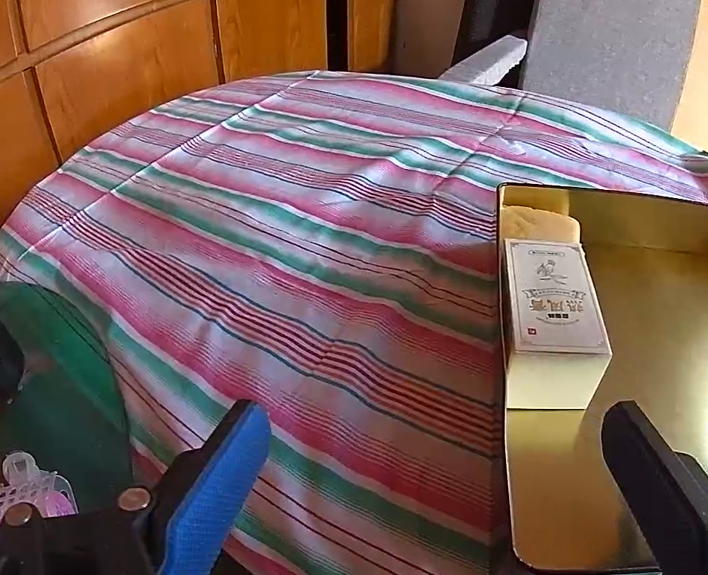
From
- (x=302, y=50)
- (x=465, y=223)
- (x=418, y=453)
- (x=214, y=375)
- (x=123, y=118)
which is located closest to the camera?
(x=418, y=453)

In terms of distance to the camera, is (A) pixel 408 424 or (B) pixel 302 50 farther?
(B) pixel 302 50

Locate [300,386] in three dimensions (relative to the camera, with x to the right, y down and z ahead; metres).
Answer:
(-0.033, 0.059, 0.271)

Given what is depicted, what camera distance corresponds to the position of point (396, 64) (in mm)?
1401

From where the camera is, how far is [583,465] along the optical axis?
21.1cm

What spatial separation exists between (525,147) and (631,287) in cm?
22.9

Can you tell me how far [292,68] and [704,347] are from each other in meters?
1.03

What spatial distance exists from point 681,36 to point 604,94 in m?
0.24

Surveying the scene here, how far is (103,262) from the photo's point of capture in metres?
0.37

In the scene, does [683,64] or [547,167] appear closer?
[547,167]

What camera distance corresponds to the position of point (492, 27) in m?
0.99

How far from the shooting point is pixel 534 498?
0.20 metres

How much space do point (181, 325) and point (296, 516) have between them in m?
0.16

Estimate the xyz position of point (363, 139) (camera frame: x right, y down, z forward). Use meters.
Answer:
(0.007, -0.168, 0.504)

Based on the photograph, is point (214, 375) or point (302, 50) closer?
point (214, 375)

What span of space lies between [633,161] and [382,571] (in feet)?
1.61

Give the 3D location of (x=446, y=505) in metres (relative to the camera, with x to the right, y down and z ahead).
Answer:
(0.043, 0.110, 0.208)

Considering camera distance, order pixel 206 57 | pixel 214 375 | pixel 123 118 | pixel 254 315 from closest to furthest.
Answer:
1. pixel 214 375
2. pixel 254 315
3. pixel 123 118
4. pixel 206 57

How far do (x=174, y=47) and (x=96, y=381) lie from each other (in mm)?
668

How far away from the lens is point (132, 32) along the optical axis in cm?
62.0

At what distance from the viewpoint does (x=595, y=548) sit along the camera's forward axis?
177 mm

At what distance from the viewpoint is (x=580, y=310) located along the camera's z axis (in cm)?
22.5

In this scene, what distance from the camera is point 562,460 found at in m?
0.21
